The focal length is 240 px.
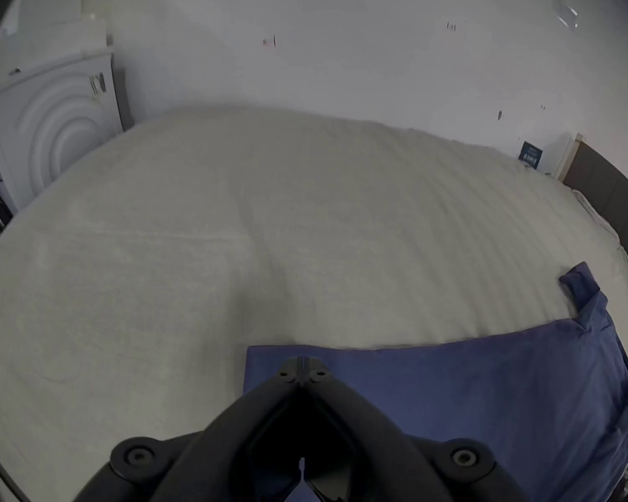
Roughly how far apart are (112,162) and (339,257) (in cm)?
50.3

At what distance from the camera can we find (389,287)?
0.217m

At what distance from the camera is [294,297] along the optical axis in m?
0.197

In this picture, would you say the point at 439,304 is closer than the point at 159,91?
Yes

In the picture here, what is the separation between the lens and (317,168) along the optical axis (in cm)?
37.3

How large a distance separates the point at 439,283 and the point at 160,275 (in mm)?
279

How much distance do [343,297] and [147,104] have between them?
1082 millimetres

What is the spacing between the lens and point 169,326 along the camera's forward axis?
0.530 feet

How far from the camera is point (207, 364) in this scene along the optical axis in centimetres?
14.8

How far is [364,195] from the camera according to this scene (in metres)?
0.326

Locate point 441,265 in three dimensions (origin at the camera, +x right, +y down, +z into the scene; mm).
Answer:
(144, 16, 246)

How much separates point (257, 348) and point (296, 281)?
0.229 feet

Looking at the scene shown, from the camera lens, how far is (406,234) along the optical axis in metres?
0.275

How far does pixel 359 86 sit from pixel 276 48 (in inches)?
12.56

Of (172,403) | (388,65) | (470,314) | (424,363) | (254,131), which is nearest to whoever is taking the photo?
(172,403)

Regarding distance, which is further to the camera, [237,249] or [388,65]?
[388,65]

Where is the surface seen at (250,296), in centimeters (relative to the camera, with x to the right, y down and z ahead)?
(-5.3, 3.8, 19.2)

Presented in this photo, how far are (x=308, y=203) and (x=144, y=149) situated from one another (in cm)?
40.8

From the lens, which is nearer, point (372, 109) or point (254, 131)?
point (254, 131)

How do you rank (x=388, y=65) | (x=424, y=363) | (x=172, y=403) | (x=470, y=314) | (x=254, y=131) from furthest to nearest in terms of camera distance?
(x=388, y=65) > (x=254, y=131) > (x=470, y=314) > (x=424, y=363) > (x=172, y=403)

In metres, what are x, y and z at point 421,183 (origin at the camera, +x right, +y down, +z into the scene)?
(0.192, -0.121, 0.390)

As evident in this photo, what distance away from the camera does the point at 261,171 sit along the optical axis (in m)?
0.346

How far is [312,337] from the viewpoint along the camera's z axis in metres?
0.175
